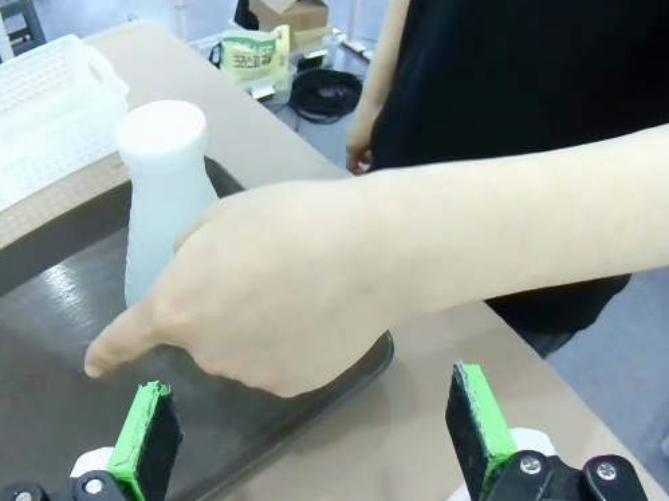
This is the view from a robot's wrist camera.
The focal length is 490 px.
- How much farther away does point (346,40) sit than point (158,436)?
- 221.9 centimeters
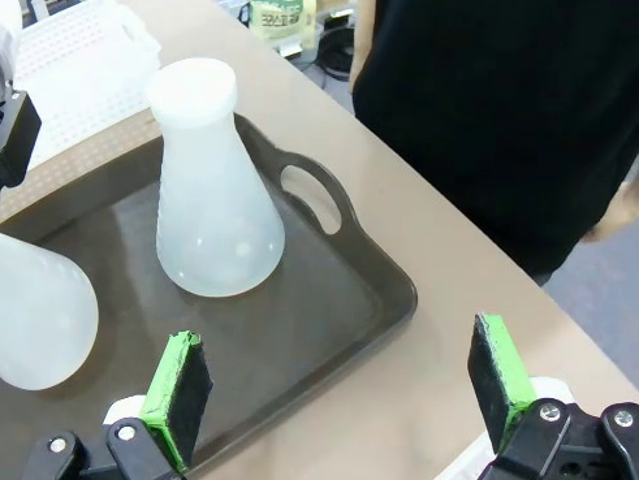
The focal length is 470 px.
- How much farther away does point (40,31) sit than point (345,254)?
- 11.5 centimeters
